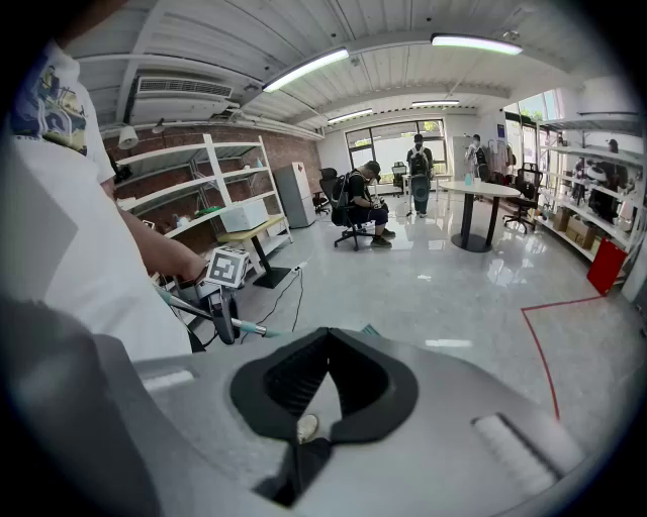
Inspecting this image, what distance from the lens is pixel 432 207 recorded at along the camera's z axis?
2.837 meters

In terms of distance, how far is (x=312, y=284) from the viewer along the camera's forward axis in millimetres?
1504

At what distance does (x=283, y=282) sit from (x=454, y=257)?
1871mm

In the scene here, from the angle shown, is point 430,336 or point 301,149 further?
point 301,149

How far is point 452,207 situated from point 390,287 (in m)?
2.880

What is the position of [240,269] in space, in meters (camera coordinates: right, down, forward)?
(-0.178, 0.025, 0.291)

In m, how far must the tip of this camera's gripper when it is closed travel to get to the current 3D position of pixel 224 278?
0.261

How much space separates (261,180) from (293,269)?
6.254 feet

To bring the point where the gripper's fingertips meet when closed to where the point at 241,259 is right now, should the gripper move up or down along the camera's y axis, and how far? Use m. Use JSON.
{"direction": "up", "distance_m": 0.049}

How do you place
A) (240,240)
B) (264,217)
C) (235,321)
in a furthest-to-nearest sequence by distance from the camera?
(264,217), (240,240), (235,321)

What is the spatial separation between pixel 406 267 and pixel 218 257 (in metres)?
1.545

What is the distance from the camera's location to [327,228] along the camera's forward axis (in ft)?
9.307

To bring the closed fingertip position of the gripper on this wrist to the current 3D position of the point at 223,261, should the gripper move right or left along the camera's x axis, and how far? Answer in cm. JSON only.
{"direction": "left", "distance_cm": 20.4}

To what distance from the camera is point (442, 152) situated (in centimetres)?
334.2

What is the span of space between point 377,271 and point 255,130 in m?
3.281

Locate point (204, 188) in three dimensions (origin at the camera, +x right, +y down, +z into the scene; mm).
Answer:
(-1634, -930, 1635)

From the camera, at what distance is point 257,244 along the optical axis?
4.938 ft

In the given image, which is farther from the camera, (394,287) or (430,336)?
(394,287)

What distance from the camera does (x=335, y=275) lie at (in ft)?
5.143

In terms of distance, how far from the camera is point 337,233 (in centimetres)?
251.9

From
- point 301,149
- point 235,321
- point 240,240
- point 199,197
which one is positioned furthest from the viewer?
point 301,149

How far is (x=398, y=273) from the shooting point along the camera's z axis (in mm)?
1377

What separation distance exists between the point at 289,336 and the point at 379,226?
174.2cm

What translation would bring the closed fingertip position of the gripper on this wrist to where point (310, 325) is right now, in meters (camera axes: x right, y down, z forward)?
(-0.108, 0.461, 0.980)

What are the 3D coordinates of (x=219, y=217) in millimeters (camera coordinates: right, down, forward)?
(-1530, -572, 1907)

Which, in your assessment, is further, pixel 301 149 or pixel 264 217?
pixel 301 149

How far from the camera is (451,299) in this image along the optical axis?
0.962 metres
